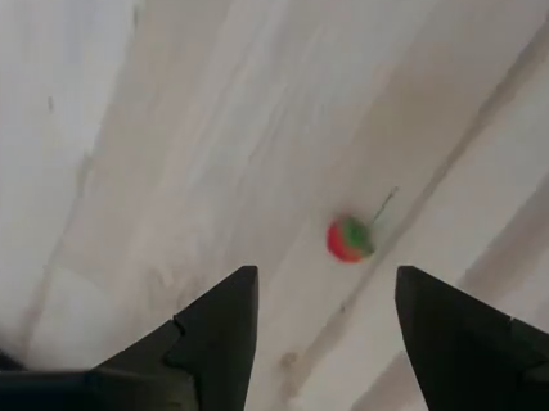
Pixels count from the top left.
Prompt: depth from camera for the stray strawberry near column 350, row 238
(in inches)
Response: 9.0

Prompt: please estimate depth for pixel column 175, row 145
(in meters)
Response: 0.260

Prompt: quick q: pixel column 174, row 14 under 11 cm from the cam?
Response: No

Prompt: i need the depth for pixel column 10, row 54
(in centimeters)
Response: 27.3

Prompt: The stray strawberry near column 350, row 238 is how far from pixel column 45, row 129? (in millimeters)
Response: 212

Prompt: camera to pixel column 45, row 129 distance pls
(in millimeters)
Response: 282

